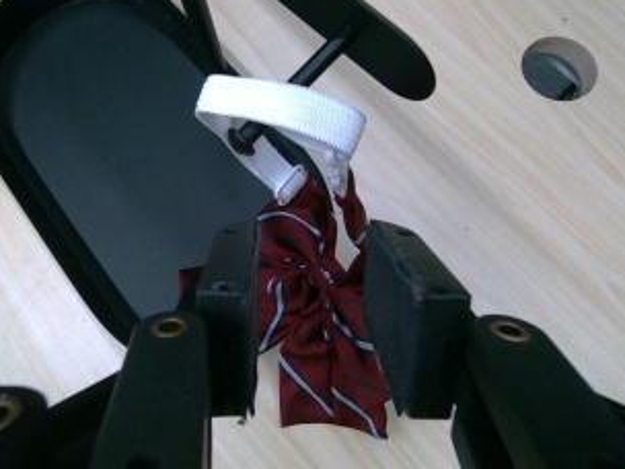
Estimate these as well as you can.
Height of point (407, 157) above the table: 0 mm.
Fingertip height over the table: 168 mm.
